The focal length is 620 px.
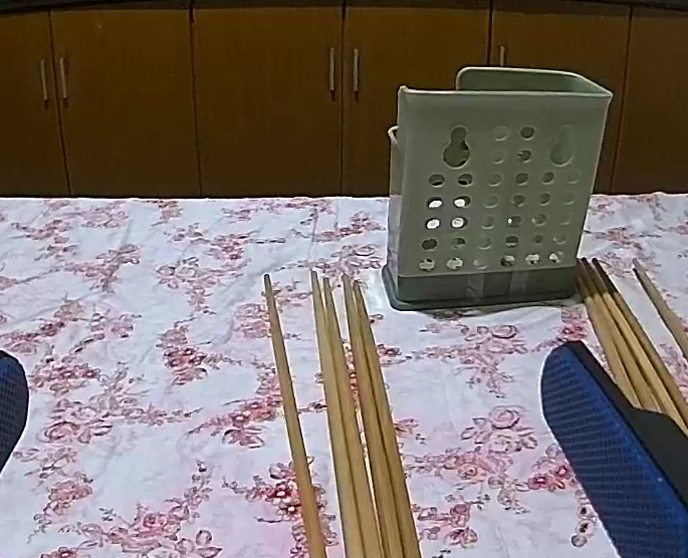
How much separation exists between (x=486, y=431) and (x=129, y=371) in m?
0.198

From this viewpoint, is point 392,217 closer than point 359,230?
Yes

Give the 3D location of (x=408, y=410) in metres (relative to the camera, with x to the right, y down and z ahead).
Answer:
(0.034, 0.070, 0.324)

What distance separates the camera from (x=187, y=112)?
1.529 m

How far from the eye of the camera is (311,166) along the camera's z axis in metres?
1.629

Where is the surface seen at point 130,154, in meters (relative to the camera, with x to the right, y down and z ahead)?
(-0.575, -0.328, 1.574)

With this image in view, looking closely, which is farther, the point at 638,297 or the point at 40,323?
the point at 638,297

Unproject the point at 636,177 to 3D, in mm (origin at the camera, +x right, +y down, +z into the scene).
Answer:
(889, -275, 1712)

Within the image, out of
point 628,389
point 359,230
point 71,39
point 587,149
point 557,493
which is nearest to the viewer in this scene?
point 557,493

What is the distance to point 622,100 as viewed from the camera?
62.55 inches

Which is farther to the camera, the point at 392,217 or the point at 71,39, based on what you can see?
the point at 71,39

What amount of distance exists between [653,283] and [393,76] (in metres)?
1.212

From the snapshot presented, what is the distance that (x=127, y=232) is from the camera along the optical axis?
48.8 cm

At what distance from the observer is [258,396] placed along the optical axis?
0.328 metres

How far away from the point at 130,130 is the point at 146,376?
1.364m

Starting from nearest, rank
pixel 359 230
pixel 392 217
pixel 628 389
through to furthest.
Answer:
1. pixel 628 389
2. pixel 392 217
3. pixel 359 230

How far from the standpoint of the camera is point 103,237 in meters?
0.479

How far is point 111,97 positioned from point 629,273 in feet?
4.631

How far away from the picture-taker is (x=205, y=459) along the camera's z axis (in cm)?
28.6

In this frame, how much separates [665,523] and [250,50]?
60.51 inches

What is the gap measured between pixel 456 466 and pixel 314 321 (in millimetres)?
141

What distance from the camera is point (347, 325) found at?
39.1cm

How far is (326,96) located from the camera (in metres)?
1.535
